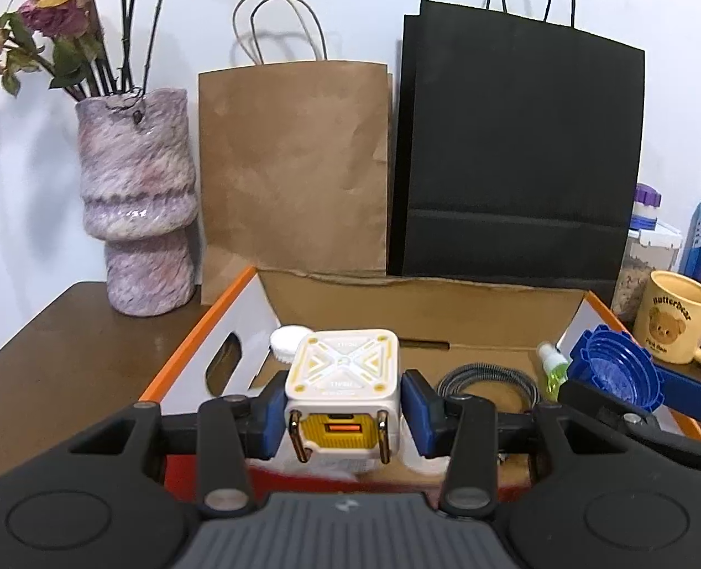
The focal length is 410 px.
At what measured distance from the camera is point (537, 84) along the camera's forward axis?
12.93 inches

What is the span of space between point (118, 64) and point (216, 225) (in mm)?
256

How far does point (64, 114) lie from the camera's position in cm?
42.7

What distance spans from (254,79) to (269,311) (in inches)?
9.44

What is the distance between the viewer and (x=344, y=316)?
39.5cm

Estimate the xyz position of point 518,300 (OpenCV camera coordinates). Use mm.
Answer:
(158, 16, 368)

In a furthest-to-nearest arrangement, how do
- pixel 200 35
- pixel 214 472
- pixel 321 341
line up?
1. pixel 200 35
2. pixel 321 341
3. pixel 214 472

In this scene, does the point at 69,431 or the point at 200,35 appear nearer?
the point at 69,431

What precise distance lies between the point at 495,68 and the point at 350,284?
24.5cm

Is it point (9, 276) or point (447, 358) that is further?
point (9, 276)

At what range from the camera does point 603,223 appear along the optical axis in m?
0.38

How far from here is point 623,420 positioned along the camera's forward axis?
11.7 cm

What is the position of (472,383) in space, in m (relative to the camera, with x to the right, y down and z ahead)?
(0.106, 0.087, 0.342)

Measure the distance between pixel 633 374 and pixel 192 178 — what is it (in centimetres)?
42.8

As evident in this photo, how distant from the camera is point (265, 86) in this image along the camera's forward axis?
0.38 meters

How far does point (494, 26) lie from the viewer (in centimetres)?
31.0

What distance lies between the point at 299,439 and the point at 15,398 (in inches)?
12.64

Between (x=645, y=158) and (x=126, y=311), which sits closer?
(x=126, y=311)

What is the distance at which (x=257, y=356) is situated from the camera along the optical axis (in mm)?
347

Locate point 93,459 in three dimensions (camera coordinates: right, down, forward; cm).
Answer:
(-4.8, 3.3, 6.2)

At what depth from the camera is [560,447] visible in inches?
2.89

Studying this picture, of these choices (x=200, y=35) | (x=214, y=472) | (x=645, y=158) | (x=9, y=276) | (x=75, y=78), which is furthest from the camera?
(x=9, y=276)

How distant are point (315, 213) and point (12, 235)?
1.685 ft
